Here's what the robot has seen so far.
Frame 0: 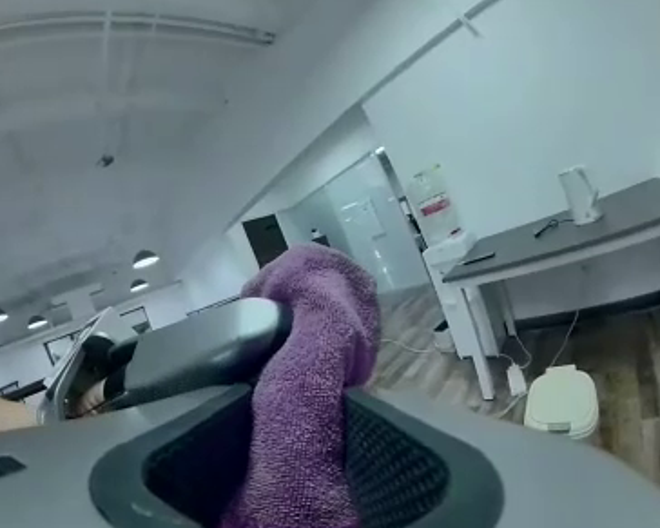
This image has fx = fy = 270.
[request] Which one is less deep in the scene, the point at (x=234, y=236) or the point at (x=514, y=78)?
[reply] The point at (x=514, y=78)
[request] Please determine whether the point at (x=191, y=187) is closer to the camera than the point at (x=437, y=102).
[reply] Nope
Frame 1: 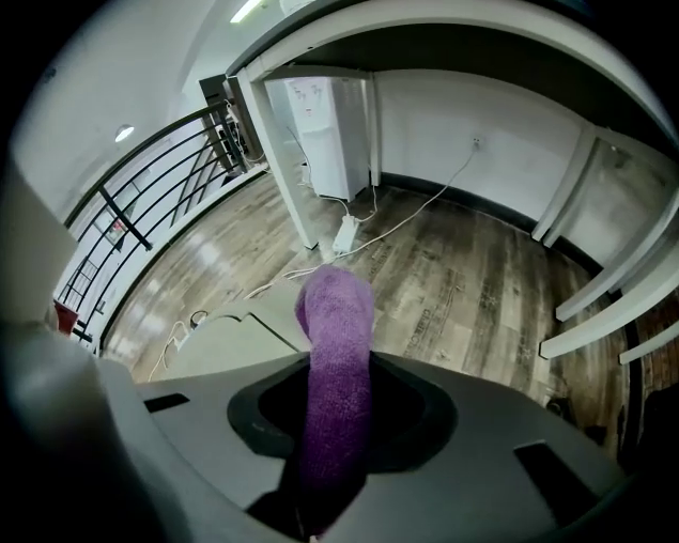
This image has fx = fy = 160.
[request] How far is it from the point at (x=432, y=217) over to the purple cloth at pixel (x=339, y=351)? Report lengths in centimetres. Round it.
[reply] 93 centimeters
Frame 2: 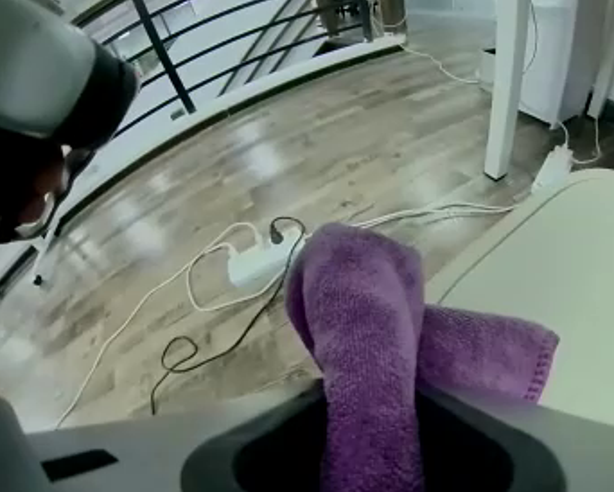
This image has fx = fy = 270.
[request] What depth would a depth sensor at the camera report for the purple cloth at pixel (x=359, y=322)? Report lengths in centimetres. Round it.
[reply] 9 centimeters
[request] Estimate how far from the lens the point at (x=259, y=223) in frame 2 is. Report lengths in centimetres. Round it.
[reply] 88 centimeters
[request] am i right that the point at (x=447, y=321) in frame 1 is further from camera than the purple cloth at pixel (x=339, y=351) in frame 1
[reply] Yep
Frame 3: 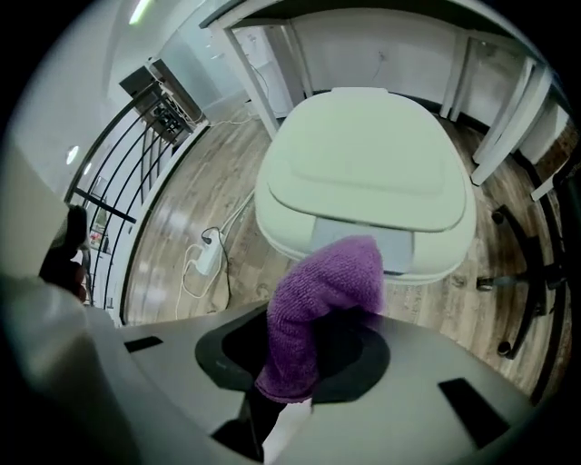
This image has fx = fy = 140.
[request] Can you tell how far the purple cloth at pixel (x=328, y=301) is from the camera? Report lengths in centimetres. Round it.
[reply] 8 centimeters
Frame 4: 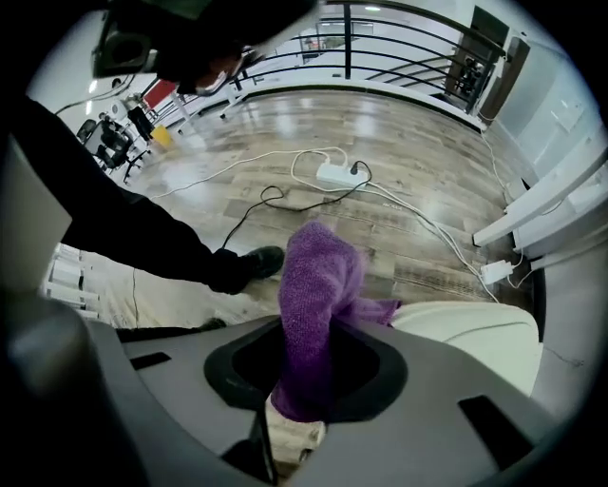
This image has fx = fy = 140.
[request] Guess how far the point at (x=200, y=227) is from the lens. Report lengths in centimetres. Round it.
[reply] 63 centimeters
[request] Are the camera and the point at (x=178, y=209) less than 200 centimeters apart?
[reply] Yep
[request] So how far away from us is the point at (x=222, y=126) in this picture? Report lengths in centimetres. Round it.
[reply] 104 centimeters
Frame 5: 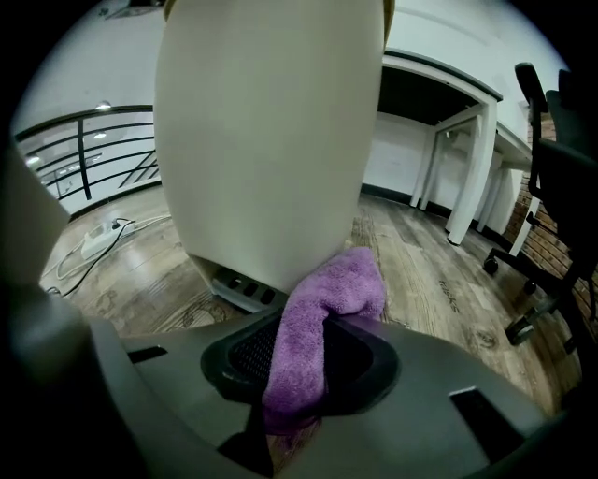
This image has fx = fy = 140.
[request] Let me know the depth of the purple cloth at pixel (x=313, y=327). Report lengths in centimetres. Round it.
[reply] 8 centimeters
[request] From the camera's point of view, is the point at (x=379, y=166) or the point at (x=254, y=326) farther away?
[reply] The point at (x=379, y=166)
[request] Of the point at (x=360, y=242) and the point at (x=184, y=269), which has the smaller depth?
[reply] The point at (x=184, y=269)
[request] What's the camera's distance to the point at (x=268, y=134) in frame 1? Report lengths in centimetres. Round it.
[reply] 37 centimeters
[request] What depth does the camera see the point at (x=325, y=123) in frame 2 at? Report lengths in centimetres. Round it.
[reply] 121 centimeters
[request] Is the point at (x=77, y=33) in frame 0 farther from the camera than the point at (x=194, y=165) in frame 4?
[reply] Yep
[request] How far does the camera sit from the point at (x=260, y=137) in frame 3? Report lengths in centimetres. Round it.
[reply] 91 centimeters
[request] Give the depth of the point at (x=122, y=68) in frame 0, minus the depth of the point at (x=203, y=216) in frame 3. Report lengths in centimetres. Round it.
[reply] 116 centimeters
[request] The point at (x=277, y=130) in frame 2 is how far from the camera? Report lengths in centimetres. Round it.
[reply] 134 centimeters
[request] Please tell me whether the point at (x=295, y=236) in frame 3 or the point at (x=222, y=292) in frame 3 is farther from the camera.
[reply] The point at (x=222, y=292) in frame 3
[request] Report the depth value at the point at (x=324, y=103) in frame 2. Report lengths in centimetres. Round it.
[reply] 139 centimeters
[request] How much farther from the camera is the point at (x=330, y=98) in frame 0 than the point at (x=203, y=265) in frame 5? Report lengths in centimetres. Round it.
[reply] 208 centimeters
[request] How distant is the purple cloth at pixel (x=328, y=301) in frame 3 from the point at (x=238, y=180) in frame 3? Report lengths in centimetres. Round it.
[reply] 87 centimeters
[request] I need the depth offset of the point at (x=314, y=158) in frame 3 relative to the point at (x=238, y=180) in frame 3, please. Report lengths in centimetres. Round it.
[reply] -67 centimeters
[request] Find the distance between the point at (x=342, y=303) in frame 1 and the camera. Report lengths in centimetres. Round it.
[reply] 10 centimeters
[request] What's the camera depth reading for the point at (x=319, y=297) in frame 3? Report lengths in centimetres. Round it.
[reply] 7 centimeters
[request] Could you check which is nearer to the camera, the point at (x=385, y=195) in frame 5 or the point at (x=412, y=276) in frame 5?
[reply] The point at (x=412, y=276) in frame 5
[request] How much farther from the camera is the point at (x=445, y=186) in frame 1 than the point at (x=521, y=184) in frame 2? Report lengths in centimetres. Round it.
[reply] 20 centimeters
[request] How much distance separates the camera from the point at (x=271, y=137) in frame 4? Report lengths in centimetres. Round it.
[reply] 81 centimeters
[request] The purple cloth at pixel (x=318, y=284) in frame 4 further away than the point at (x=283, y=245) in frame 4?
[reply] Nope
